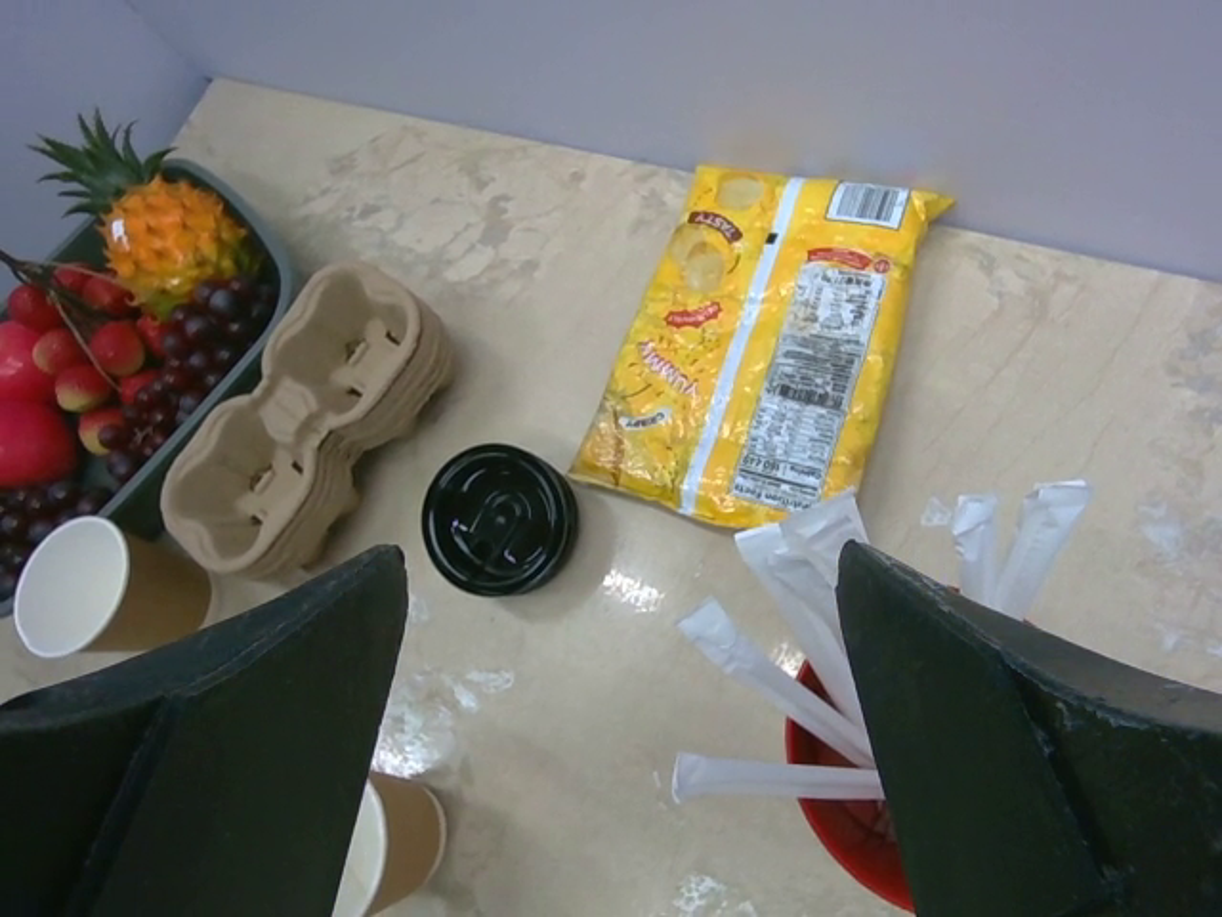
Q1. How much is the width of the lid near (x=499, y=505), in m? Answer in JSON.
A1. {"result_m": 0.09}

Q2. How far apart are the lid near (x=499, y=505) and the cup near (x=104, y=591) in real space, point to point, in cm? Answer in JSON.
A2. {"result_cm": 25}

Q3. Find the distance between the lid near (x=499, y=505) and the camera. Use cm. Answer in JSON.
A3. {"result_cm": 46}

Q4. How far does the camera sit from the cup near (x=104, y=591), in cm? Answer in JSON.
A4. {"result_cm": 46}

